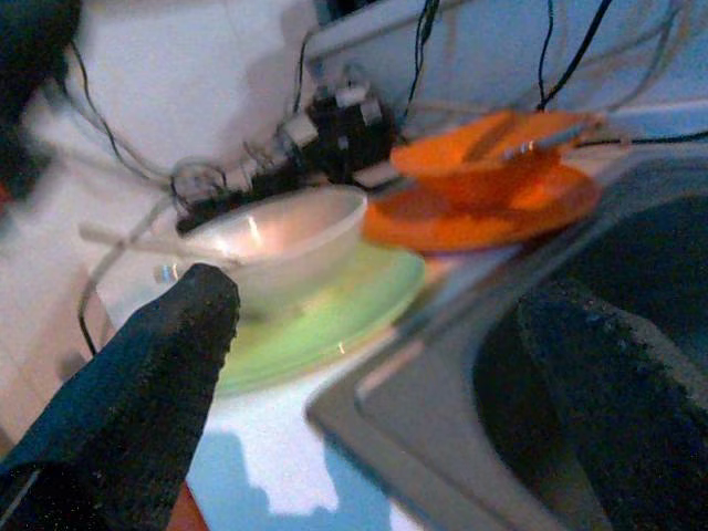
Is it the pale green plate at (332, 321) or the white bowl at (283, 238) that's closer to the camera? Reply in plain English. It looks like the pale green plate is nearer.
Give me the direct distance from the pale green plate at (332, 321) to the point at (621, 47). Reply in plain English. Straight line: 41 cm.
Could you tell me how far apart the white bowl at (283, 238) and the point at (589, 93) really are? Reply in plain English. 38 cm
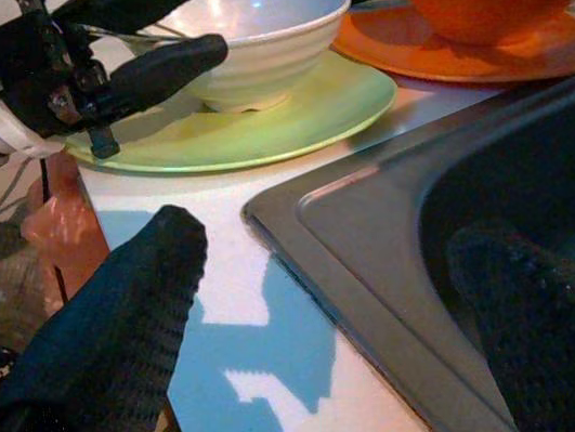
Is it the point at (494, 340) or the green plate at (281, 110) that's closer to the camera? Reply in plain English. It looks like the point at (494, 340) is nearer.
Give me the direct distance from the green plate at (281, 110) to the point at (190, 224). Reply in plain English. Straight line: 22 cm.
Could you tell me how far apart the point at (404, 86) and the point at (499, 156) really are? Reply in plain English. 9 cm
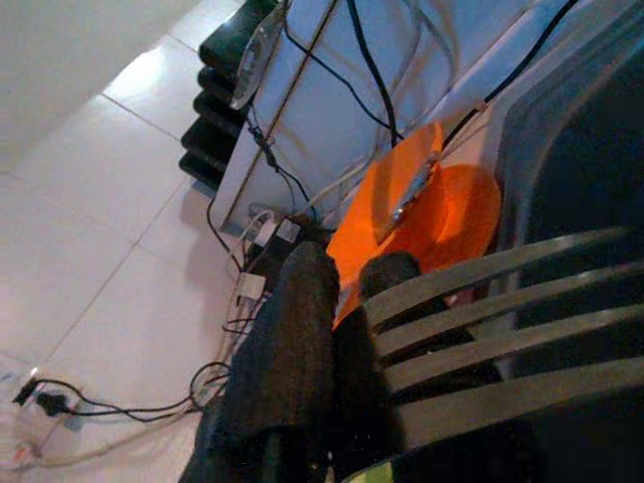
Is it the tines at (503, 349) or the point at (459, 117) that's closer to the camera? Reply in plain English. It looks like the tines at (503, 349) is nearer.
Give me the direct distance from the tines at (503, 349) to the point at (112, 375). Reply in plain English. Straight line: 79 cm.
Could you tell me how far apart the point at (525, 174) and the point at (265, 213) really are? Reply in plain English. 53 cm
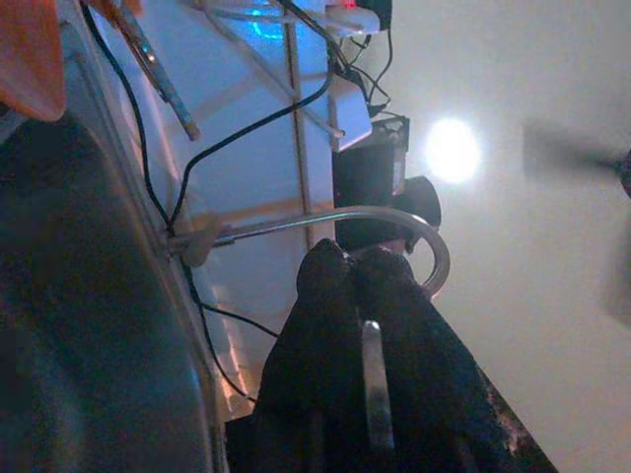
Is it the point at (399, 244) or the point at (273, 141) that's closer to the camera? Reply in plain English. It looks like the point at (273, 141) is nearer.
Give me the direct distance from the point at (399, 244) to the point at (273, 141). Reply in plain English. Straight line: 36 cm.
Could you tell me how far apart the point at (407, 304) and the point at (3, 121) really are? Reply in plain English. 21 cm
